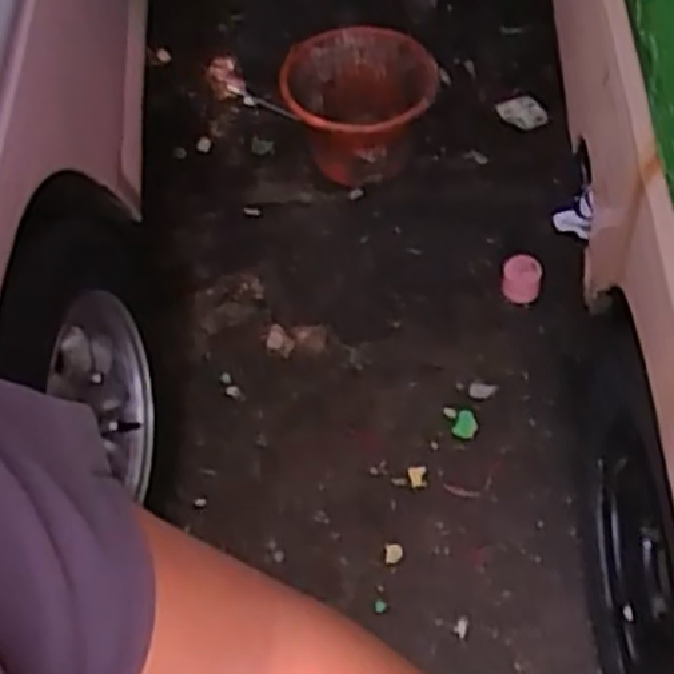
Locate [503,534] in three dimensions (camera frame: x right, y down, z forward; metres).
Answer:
(0.235, 0.274, 1.390)

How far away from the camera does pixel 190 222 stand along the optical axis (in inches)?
67.47

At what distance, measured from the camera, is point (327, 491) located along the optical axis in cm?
145.1

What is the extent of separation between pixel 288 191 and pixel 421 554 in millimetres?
659

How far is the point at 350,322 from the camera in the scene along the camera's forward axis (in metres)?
1.56

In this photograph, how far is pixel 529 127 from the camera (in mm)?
1723

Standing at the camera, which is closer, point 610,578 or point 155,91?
point 610,578

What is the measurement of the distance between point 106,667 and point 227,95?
1.62m

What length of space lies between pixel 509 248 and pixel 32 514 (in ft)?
4.58

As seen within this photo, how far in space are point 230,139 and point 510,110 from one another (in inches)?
20.78

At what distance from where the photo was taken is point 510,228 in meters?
1.62

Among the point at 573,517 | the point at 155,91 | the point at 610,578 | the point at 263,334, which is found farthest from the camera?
the point at 155,91

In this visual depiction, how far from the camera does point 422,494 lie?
1433 millimetres

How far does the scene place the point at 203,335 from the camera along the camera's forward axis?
1.58 m

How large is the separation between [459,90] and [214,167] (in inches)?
19.05

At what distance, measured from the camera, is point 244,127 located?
180.8 cm

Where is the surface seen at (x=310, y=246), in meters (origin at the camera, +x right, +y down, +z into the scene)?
(-0.045, -0.156, 1.632)

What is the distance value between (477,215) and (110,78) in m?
0.67

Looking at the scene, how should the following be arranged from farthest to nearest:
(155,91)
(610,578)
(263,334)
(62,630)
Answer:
(155,91) > (263,334) > (610,578) > (62,630)

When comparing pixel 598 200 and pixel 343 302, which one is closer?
pixel 598 200

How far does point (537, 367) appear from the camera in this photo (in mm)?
1477

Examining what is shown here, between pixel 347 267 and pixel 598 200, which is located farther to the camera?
pixel 347 267

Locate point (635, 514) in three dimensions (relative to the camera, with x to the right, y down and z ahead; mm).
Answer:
(345, 202, 1131)
